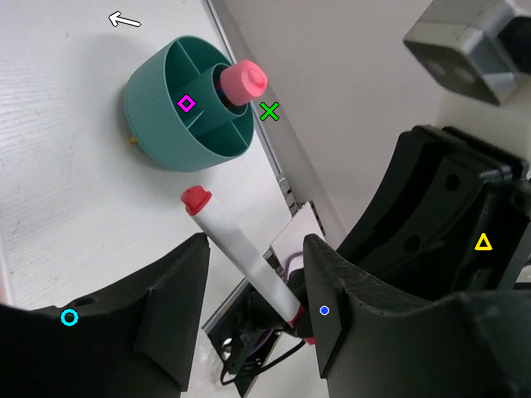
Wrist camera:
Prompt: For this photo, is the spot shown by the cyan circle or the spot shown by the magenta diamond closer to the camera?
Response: the spot shown by the cyan circle

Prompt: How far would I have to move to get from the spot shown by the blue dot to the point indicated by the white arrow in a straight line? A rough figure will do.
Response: Around 46cm, point to point.

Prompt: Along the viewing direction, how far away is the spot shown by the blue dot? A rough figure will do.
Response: About 9cm from the camera.

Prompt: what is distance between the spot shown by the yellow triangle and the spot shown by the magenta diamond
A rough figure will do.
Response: roughly 32cm

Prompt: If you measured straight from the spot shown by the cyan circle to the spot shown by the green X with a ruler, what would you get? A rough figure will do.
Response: Roughly 67cm.

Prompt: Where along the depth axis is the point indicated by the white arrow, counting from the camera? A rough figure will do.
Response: It's roughly 40cm from the lens.

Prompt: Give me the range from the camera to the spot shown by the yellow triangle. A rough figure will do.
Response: It's roughly 15cm from the lens.

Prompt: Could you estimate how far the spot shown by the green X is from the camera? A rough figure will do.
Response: Estimated at 68cm.

